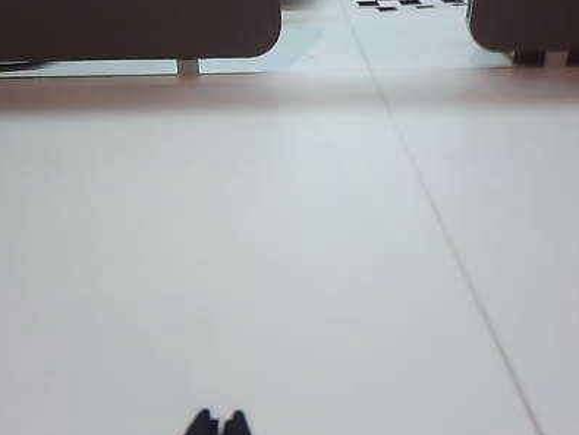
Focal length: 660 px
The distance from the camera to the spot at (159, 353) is 34 centimetres.
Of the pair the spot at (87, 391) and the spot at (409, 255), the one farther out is the spot at (409, 255).
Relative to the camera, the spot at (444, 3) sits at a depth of 99 centimetres.
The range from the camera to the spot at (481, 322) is 36 centimetres.
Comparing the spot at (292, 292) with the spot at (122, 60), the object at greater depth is the spot at (122, 60).
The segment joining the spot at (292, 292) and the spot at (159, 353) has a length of 8 centimetres.
